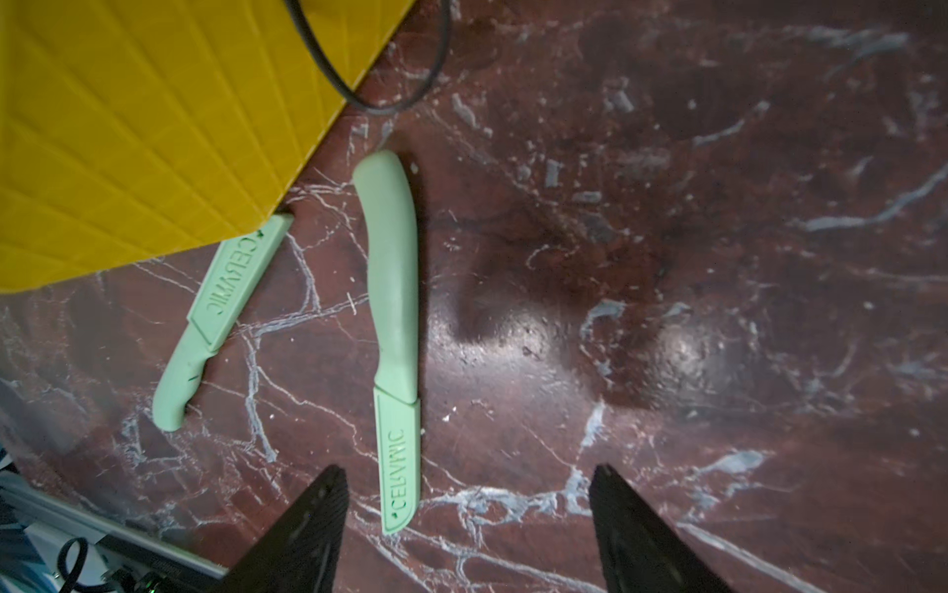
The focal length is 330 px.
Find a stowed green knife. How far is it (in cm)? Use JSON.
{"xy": [380, 180], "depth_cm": 10.4}
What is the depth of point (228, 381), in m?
0.181
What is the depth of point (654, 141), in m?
0.087
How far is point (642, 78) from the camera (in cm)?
8.4
